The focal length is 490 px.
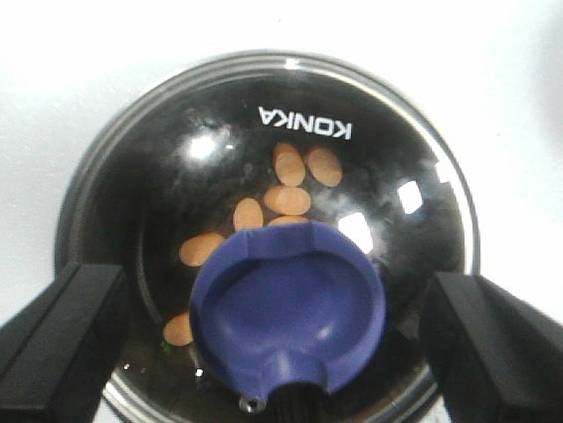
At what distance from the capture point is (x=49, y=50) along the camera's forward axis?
269mm

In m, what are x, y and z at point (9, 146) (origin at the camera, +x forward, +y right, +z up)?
(0.272, -0.153, 0.036)

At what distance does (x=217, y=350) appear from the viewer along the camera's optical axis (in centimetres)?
14.7

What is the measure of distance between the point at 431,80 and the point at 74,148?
21.1 cm

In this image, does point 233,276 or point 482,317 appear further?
point 233,276

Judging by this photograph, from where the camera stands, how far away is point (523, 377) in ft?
0.257

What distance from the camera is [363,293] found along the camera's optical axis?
14.9 centimetres

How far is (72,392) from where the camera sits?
0.252 feet

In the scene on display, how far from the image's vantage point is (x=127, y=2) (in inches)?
10.61

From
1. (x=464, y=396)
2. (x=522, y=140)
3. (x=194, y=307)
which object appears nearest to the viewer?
(x=464, y=396)

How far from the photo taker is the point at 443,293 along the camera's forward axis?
9.7cm

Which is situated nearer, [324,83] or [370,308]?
[370,308]

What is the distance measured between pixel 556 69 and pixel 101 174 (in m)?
0.265

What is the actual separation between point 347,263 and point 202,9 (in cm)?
19.3

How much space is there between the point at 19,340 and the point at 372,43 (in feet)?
0.839

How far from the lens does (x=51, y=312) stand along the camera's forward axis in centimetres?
8.6

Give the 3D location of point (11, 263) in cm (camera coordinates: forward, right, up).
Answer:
(27.8, -15.4, -2.9)

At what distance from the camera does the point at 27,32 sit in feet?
0.875

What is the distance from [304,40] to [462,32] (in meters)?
0.093

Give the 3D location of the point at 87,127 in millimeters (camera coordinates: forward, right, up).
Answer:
(274, -110, 47)

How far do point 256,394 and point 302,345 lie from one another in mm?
20

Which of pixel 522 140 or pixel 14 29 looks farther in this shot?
pixel 522 140

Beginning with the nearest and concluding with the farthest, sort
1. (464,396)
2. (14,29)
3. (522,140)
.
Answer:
(464,396) < (14,29) < (522,140)
